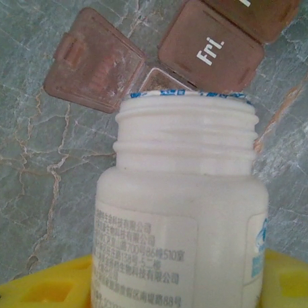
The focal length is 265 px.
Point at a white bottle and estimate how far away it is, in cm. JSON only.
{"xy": [184, 202], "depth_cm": 5.4}
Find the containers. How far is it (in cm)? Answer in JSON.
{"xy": [211, 50], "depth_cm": 10.6}
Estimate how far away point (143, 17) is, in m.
0.123
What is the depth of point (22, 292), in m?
0.062
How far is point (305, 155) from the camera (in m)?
0.146
